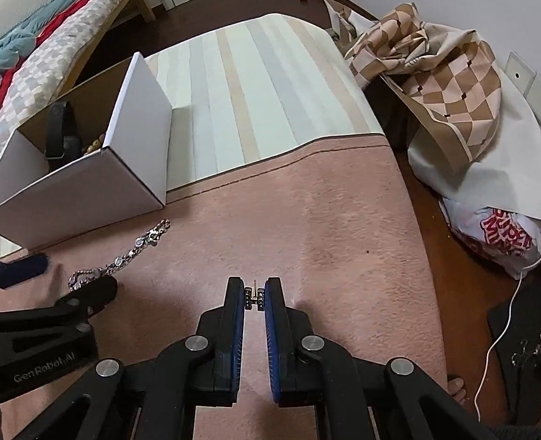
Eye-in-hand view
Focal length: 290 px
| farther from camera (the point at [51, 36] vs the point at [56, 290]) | the point at [51, 36] |
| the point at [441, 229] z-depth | 0.579 m |
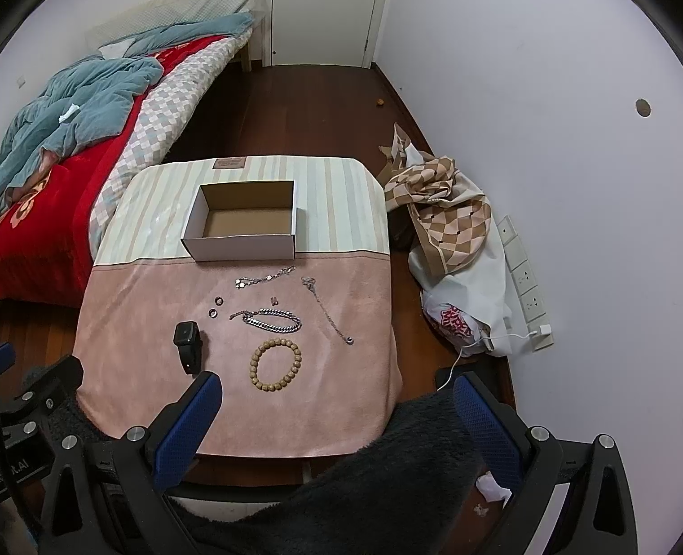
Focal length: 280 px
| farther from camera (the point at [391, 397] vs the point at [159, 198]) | the point at [159, 198] |
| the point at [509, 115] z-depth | 0.687 m |
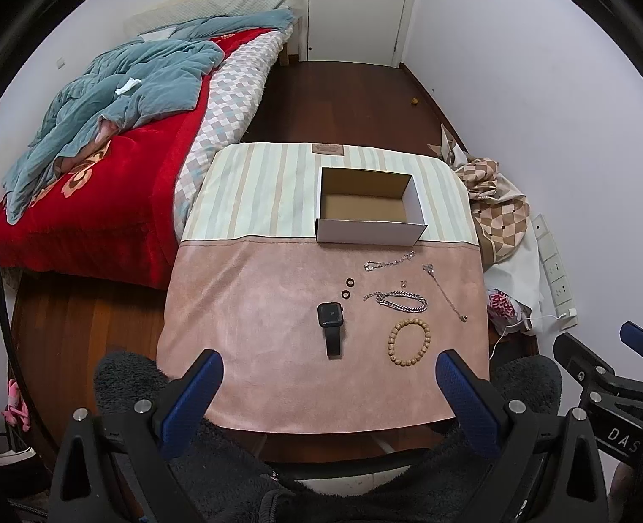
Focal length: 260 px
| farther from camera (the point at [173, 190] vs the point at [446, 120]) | the point at [446, 120] |
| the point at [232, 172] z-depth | 0.528 m |
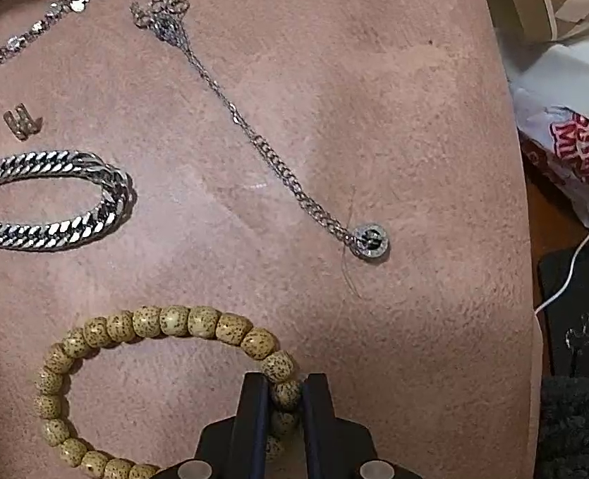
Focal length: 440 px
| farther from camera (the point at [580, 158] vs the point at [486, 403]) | the point at [580, 158] |
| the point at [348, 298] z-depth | 0.130 m |
